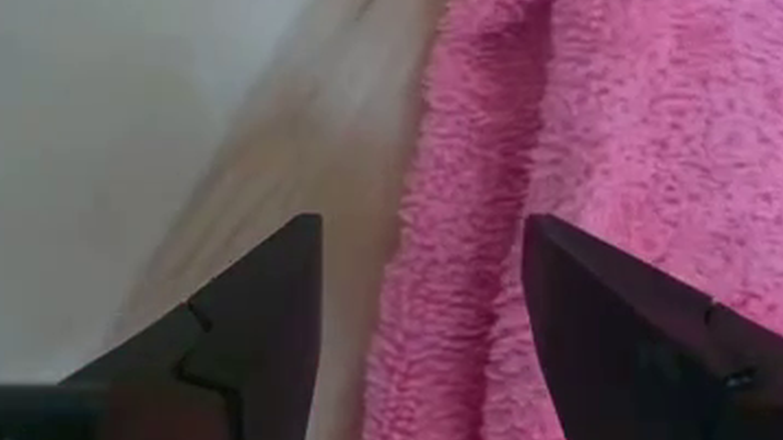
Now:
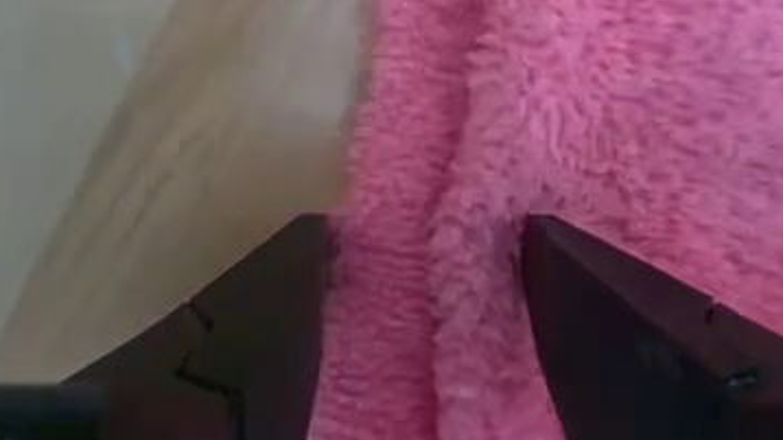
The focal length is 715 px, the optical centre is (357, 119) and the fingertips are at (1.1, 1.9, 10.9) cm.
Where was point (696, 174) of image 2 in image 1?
[674, 241]
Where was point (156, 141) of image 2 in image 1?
[235, 195]
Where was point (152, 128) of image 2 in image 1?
[233, 184]
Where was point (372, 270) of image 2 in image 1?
[424, 316]
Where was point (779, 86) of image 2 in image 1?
[742, 175]
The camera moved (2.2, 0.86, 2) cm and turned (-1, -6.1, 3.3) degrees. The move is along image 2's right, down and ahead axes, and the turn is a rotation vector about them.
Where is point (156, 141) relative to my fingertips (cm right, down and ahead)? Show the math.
Match in image 1: (235, 195)
Lens distortion: small
Without the rotation = (235, 195) rotated by (1, 6.1, -3.3) degrees = (316, 186)
Disparity in x = 316 - 156 = 160 px
Pixels from centre = 316 - 357 = -41 px
Depth = (focal length * move right - pixels from centre * move ahead) / disparity = (715 * 2.2 - (-41) * 2) / 160 = (1573 - (-82)) / 160 = 1655 / 160 = 10.3 cm
Right of the camera = (x - centre x) * depth / focal length = (156 - 357) * 10.3 / 715 = -2.9 cm
Down from the camera = (y - centre y) * depth / focal length = (141 - 119) * 10.3 / 715 = 0.3 cm
Offset = (right, down, depth) - fingertips = (-2.9, 0.3, 10.3) - (1.1, 1.9, 10.9) = (-4.0, -1.6, -0.6) cm
If I closed now, would that point be between the fingertips? maybe
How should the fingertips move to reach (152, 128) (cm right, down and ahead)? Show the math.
Match in image 1: (233, 184)
Lens distortion: small
Without the rotation = (233, 184) rotated by (1, 6.1, -3.3) degrees = (314, 175)
Disparity in x = 314 - 152 = 162 px
Pixels from centre = 314 - 357 = -43 px
Depth = (focal length * move right - pixels from centre * move ahead) / disparity = (715 * 2.2 - (-43) * 2) / 162 = (1573 - (-86)) / 162 = 1659 / 162 = 10.2 cm
Right of the camera = (x - centre x) * depth / focal length = (152 - 357) * 10.2 / 715 = -2.9 cm
Down from the camera = (y - centre y) * depth / focal length = (128 - 119) * 10.2 / 715 = 0.1 cm
Offset = (right, down, depth) - fingertips = (-2.9, 0.1, 10.2) - (1.1, 1.9, 10.9) = (-4.0, -1.8, -0.7) cm
If I closed now, would that point be between the fingertips? no
